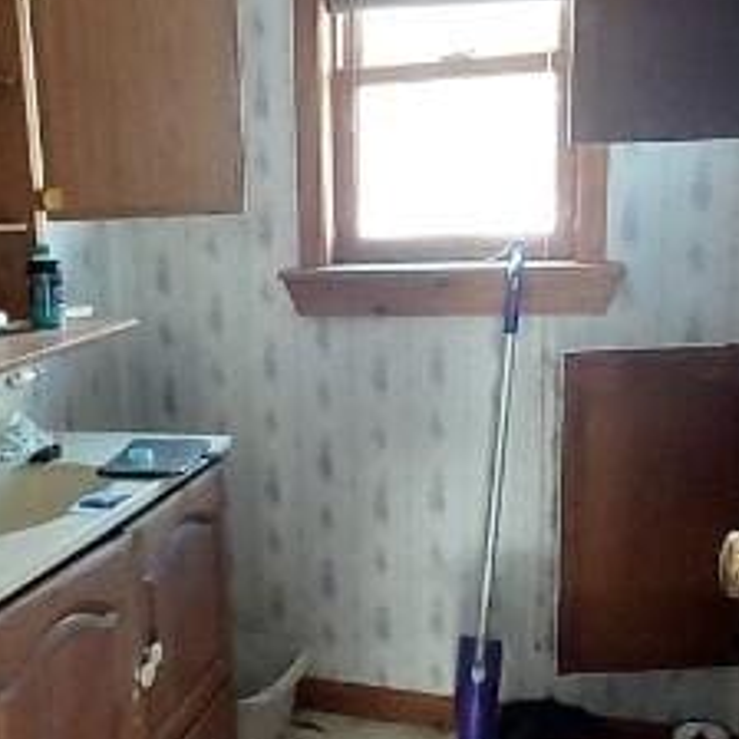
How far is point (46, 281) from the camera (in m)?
1.959
